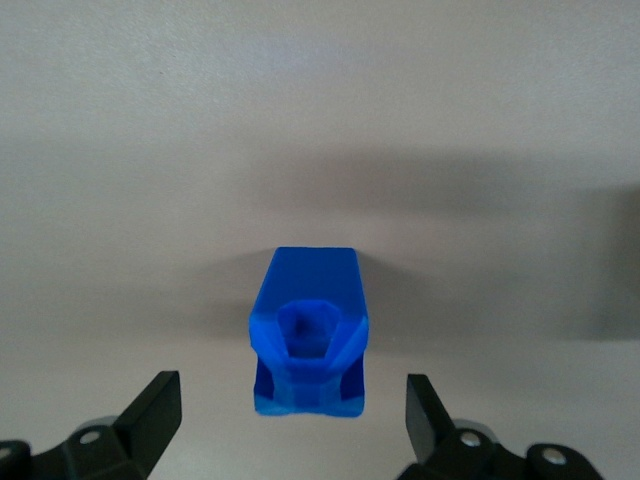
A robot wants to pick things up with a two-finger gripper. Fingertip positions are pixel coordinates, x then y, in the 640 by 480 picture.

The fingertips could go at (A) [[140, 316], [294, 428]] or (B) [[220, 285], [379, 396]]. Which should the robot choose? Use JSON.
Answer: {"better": "B", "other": "slips"}

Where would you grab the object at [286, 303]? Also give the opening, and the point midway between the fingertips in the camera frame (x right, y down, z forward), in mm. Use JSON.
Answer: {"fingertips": [[233, 337], [388, 338]], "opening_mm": 67, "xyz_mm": [-6, 42, 167]}

